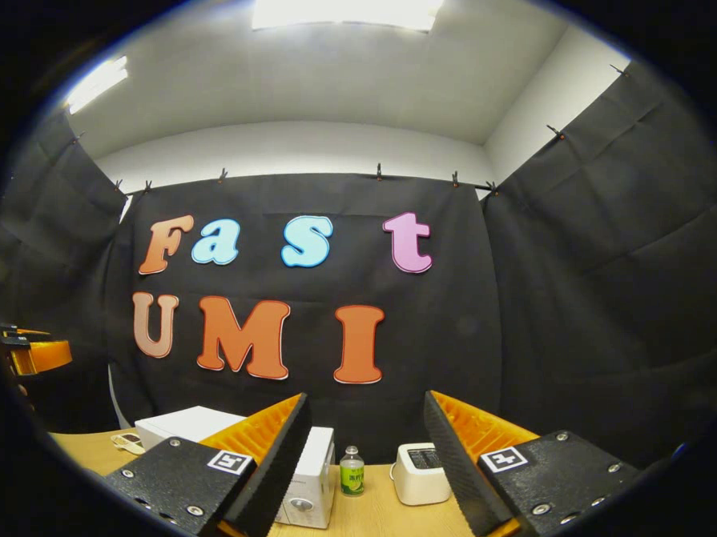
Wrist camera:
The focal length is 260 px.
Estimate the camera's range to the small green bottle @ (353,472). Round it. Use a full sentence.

The small green bottle @ (353,472) sits 41 cm from the camera.

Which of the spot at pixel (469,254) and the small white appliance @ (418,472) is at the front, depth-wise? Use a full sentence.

Comparing how far the spot at pixel (469,254) and the small white appliance @ (418,472) are from the camera, the nearer is the small white appliance @ (418,472).

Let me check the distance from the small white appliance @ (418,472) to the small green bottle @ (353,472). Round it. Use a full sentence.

The estimated distance from the small green bottle @ (353,472) to the small white appliance @ (418,472) is 16 cm.

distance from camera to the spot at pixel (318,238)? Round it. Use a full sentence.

The distance from the camera to the spot at pixel (318,238) comes out to 93 cm.

